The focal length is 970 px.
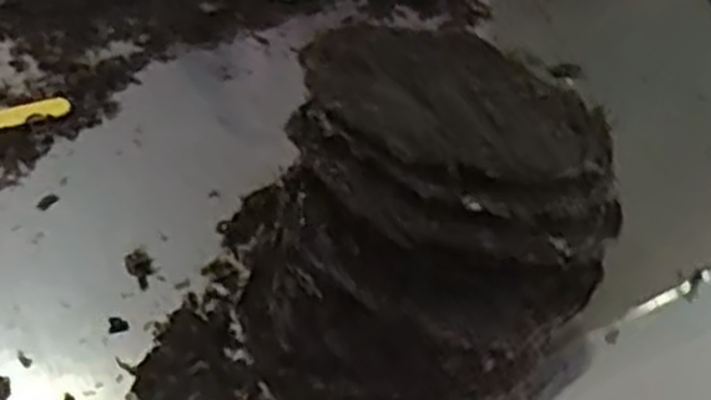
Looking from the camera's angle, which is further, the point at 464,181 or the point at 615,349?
the point at 615,349

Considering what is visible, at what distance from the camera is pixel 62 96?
787mm

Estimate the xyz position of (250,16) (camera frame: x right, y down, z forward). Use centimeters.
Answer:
(-9.8, -17.1, 89.7)

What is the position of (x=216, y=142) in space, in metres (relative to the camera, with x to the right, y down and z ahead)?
(-0.109, -0.045, 0.755)

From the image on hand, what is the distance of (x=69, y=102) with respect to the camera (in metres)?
0.79

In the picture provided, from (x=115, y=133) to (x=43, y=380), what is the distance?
0.805 ft

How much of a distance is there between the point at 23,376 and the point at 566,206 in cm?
34.5

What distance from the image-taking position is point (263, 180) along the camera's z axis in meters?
0.73

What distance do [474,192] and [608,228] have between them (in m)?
0.11

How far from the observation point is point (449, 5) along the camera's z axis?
0.92 metres

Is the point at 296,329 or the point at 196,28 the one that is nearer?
the point at 296,329

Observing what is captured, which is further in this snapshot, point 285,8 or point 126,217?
point 285,8

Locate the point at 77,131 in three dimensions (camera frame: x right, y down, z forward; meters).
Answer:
(-0.224, -0.055, 0.773)

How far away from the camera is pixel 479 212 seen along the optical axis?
1.667ft

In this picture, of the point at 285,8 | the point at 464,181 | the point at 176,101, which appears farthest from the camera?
the point at 285,8

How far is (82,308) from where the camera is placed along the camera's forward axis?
2.078 ft

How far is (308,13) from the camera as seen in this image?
2.940ft

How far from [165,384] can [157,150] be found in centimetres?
23.0

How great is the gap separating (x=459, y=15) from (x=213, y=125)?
273mm

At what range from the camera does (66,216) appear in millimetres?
703

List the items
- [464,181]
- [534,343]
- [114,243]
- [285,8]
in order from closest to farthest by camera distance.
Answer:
1. [464,181]
2. [534,343]
3. [114,243]
4. [285,8]

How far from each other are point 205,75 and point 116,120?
0.304ft

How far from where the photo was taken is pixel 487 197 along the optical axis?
0.51 m
